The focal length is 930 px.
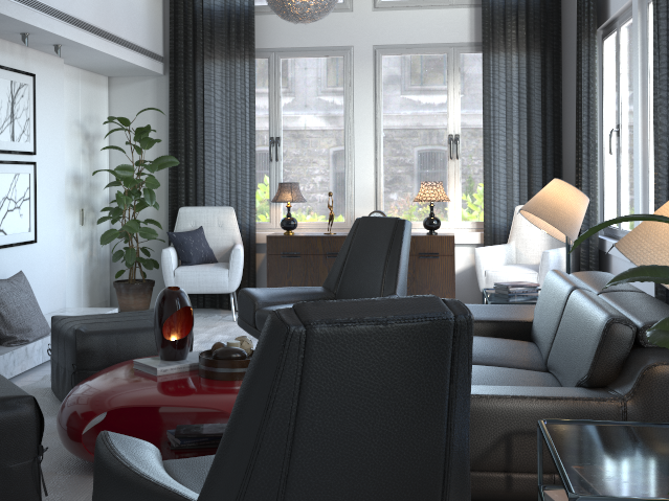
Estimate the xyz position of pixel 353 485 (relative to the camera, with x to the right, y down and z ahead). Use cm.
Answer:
(3, 41, 167)

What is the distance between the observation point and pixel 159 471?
200 cm

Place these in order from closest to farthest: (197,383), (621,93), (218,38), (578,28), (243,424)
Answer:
(243,424) → (197,383) → (621,93) → (578,28) → (218,38)

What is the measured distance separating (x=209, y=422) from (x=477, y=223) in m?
3.84

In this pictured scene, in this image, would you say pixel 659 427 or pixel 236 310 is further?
pixel 236 310

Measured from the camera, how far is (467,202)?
729cm

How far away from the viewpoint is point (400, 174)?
24.0 ft

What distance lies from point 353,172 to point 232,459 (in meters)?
5.80

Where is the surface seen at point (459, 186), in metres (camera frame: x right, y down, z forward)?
(0.97, -0.50, 7.26)

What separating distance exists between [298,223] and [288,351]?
19.3 ft

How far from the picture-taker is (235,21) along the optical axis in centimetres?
722

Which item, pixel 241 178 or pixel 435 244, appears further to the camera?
pixel 241 178

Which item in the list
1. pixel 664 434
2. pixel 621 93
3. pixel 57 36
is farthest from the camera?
pixel 621 93

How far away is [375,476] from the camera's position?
1.68 metres

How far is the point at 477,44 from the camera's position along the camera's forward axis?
23.5ft

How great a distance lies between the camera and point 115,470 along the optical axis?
198cm

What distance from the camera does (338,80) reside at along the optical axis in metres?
7.32

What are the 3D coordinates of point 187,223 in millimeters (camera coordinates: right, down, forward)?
(-1142, -212, 7192)

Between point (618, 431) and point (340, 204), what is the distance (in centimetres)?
518

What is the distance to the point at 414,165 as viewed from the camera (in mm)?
7314

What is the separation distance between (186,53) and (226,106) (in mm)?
545

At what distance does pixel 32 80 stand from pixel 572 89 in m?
3.98
